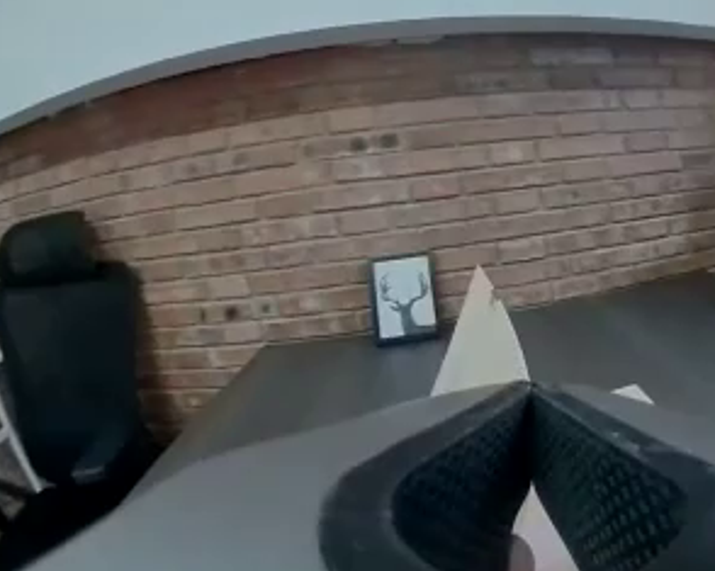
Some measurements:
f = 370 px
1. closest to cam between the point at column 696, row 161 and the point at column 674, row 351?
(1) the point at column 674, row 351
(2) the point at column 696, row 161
1
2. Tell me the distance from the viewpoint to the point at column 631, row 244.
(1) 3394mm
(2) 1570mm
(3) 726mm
3
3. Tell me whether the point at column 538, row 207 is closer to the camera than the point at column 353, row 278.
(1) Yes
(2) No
1
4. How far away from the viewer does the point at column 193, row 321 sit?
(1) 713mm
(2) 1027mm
2
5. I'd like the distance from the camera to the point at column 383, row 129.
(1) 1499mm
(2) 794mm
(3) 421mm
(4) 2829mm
2
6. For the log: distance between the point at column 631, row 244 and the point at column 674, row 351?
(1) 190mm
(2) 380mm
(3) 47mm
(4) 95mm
2
